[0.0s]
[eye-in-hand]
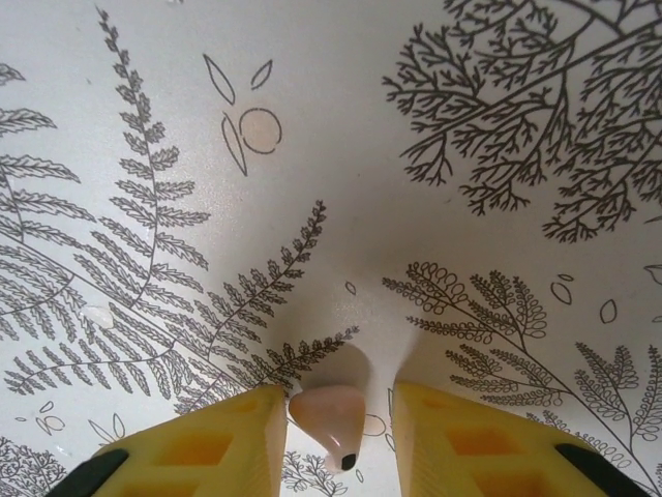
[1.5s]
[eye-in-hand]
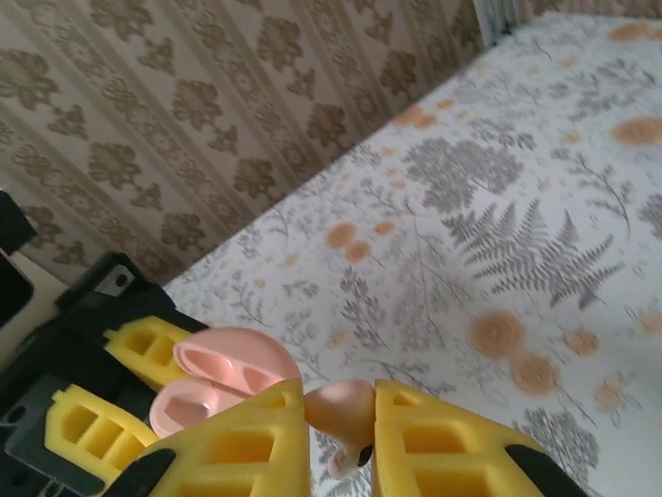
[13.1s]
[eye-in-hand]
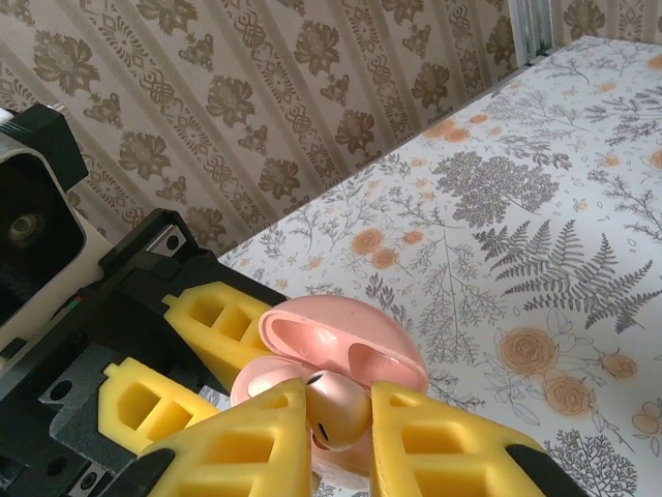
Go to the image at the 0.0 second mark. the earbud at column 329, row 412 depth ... 8.9 centimetres
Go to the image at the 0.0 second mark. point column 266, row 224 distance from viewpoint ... 7.4 centimetres
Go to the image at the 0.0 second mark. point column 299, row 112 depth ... 6.4 centimetres
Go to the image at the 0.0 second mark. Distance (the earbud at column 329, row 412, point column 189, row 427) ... 3.1 centimetres
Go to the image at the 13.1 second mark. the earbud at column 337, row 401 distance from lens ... 8.2 centimetres
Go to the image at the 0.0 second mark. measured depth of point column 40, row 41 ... 6.2 centimetres
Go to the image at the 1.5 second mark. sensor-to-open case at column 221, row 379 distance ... 13.5 centimetres
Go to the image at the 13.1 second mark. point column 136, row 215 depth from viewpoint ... 59.6 centimetres
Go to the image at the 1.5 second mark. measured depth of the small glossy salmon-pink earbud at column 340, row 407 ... 8.2 centimetres
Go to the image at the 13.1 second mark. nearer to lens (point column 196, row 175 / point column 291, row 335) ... point column 291, row 335
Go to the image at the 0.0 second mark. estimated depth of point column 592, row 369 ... 8.3 centimetres
